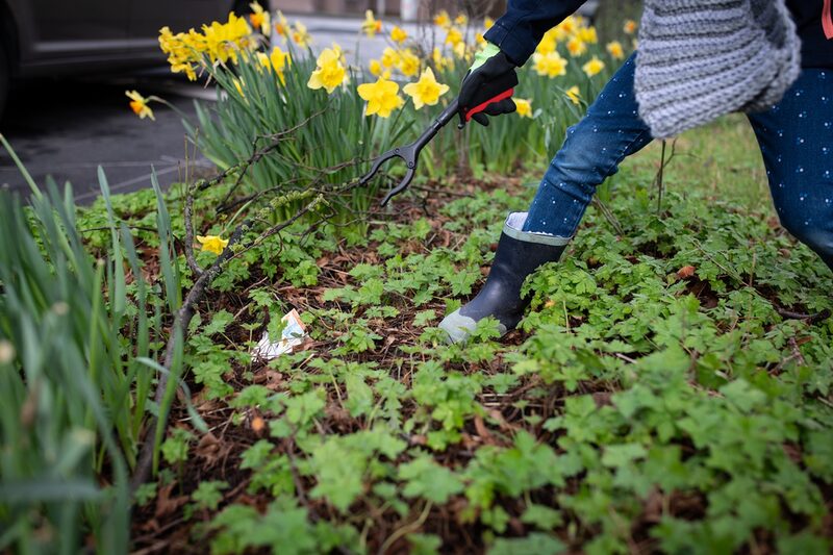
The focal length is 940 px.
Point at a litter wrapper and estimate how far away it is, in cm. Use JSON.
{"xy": [285, 339], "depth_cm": 164.7}
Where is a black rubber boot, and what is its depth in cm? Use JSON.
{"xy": [506, 279], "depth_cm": 170.0}
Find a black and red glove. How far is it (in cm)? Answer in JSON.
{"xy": [487, 86], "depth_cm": 168.6}
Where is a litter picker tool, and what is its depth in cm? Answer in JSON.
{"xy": [433, 130], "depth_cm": 170.8}
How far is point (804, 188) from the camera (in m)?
1.50
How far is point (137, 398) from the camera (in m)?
1.37
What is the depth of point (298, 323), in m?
1.71
